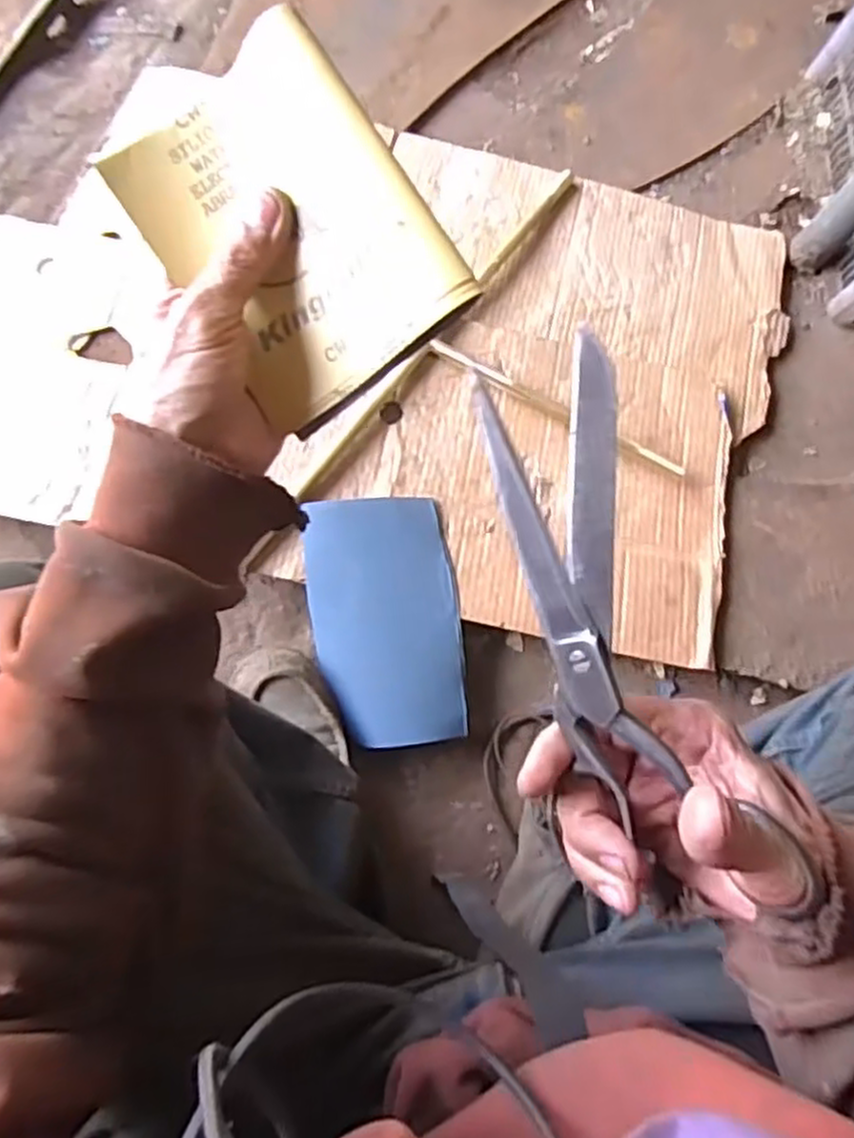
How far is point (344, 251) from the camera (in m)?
0.293
